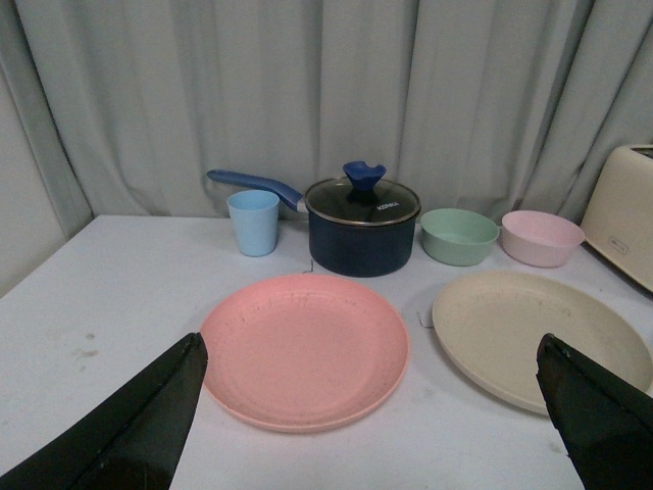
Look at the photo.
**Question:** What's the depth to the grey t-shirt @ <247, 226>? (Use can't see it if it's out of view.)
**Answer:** can't see it

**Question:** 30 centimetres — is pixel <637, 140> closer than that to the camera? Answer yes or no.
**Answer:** no

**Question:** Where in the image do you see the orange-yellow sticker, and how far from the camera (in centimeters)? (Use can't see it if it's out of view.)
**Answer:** can't see it

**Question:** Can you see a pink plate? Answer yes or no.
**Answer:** yes

